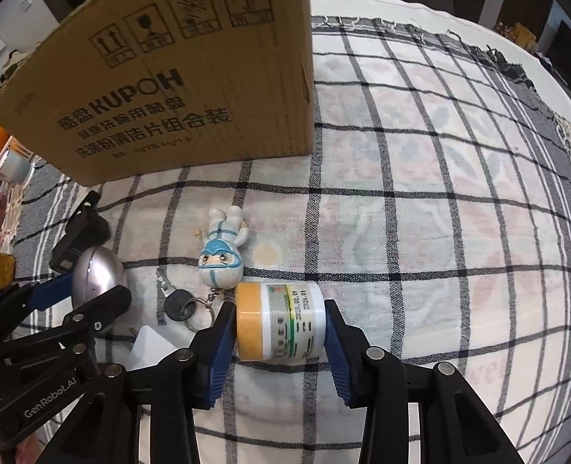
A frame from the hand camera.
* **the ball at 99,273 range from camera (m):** 0.127
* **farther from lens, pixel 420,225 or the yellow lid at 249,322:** pixel 420,225
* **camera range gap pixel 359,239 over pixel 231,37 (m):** 0.075
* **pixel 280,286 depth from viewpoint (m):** 0.113
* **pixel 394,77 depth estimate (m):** 0.200
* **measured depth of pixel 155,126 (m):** 0.129
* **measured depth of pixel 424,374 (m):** 0.064
